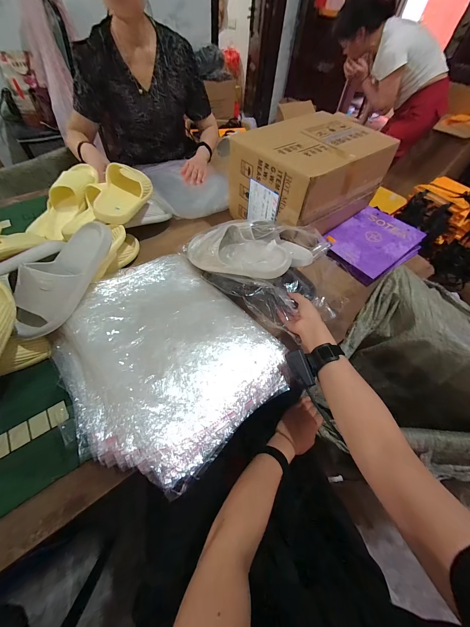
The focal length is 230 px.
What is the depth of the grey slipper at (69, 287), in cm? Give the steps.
Edge pixels: (106, 225), (18, 335)
True size across the line of sight ≈ 28.1 cm
Size in the image = √((106 - 18)² + (335 - 225)²) = 141 px
Distance from the camera = focal length × true size / size in the image = 230 × 28.1 / 141 = 45.8 cm
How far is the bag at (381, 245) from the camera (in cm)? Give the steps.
Edge pixels: (325, 235), (425, 237)
True size across the line of sight ≈ 31.4 cm
Size in the image = √((425 - 325)² + (237 - 235)²) = 100 px
Distance from the camera = focal length × true size / size in the image = 230 × 31.4 / 100 = 72.2 cm
